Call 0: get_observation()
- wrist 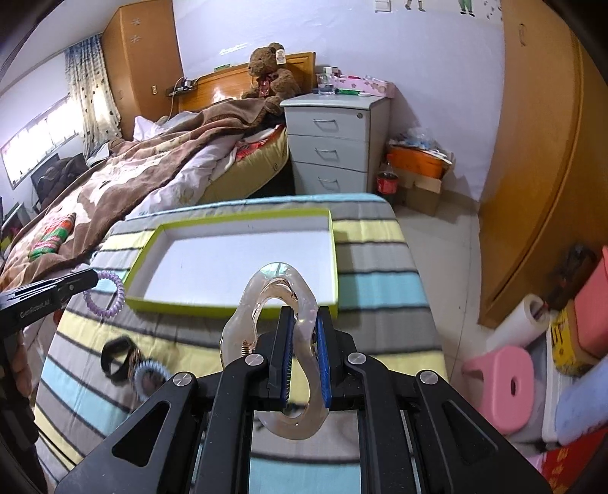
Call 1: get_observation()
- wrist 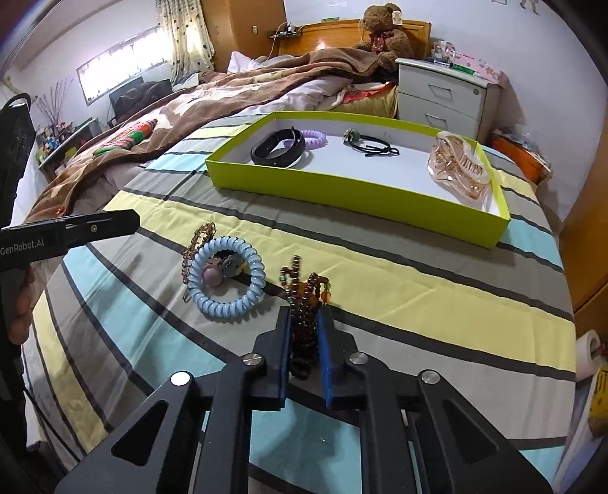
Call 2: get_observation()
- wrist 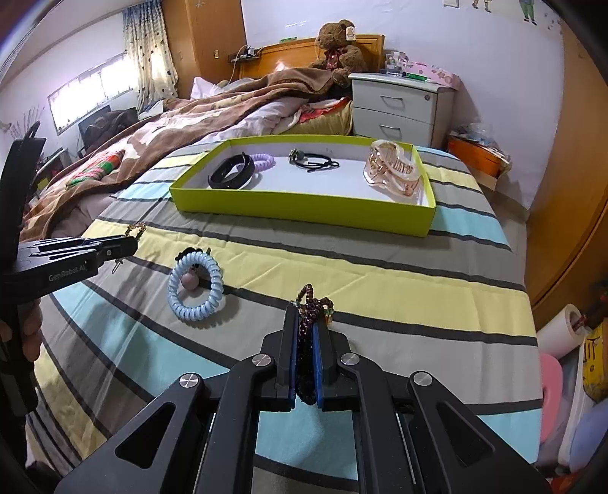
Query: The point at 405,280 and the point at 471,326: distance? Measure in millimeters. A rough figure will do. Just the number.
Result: 65
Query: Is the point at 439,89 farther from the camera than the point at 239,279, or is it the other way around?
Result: point at 439,89
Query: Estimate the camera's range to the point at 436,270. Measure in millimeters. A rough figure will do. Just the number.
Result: 167
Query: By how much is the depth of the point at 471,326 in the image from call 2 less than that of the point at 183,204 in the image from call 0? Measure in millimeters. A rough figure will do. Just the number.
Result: 537
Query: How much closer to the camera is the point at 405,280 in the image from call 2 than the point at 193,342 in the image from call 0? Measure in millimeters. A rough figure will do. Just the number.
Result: 63
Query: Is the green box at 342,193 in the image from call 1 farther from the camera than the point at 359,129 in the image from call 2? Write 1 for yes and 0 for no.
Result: 0
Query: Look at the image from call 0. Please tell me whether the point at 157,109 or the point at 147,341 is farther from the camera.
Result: point at 157,109
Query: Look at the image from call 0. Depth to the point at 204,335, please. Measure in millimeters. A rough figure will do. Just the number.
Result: 233
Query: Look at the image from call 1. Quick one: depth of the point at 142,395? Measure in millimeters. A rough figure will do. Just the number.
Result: 106
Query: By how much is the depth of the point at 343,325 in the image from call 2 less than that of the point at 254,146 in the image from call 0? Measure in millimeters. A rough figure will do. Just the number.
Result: 807
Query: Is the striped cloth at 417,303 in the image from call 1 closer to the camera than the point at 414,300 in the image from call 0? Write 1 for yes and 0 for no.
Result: 1
